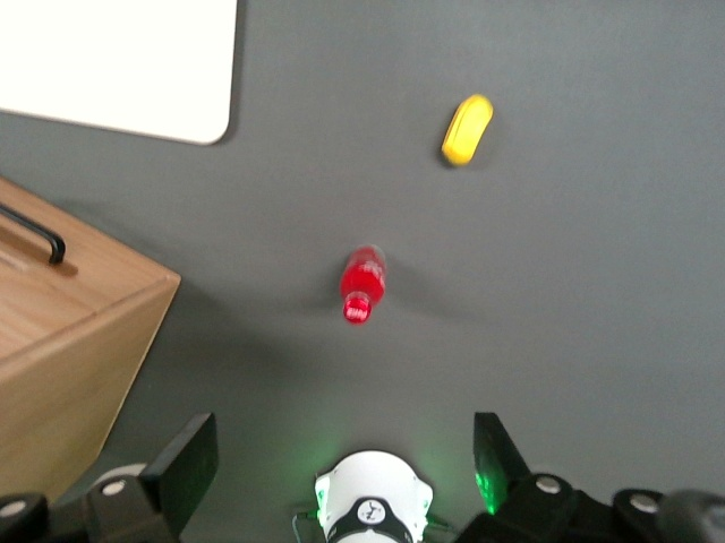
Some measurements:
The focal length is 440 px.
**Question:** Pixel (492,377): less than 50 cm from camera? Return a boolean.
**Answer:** False

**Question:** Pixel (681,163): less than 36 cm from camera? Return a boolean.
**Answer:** False

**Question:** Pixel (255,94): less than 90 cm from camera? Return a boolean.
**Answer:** True

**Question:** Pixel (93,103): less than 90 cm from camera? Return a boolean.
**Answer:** True

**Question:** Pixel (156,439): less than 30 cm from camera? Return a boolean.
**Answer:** False

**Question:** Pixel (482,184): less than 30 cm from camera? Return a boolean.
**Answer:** False

